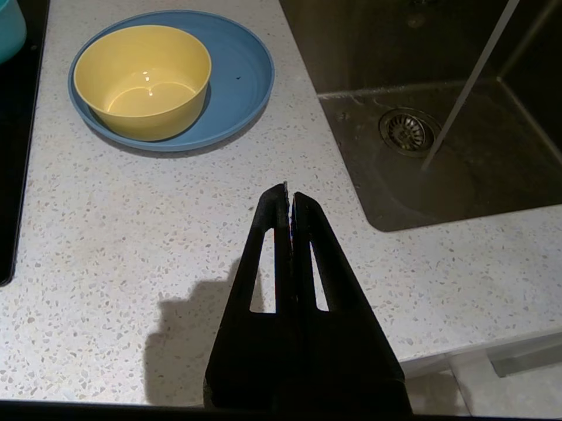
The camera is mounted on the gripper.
- the spot at (73, 204) depth from viewpoint: 11.8 in
- the spot at (254, 159) depth from viewpoint: 13.5 in
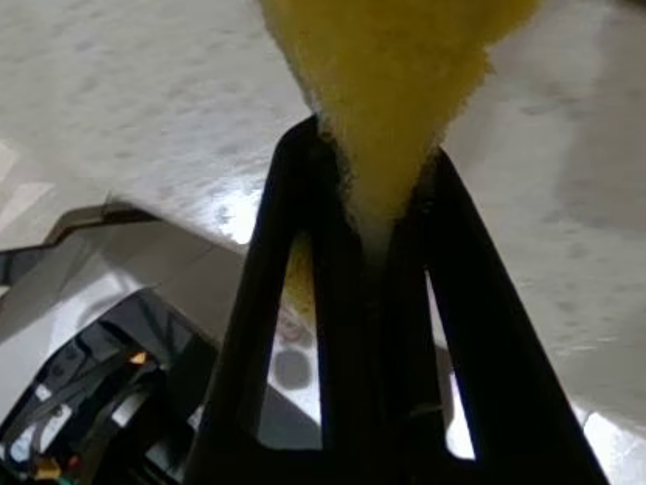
- the spot at (149, 364) depth from viewpoint: 40.5 in
- the spot at (182, 355) depth from viewpoint: 39.9 in
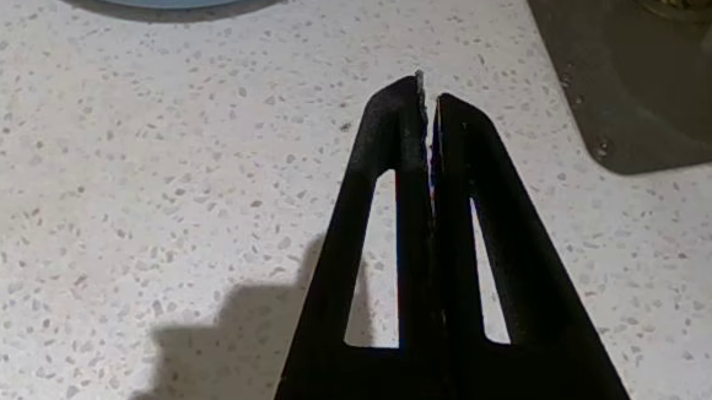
- the spot at (291, 171) depth from viewpoint: 12.1 in
- the spot at (625, 190) depth from viewpoint: 12.3 in
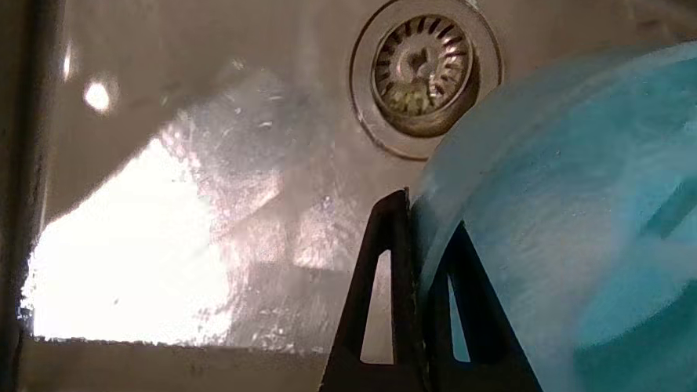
- the spot at (83, 356) depth from viewpoint: 12.7 in
- the spot at (654, 184) depth from viewpoint: 5.8 in
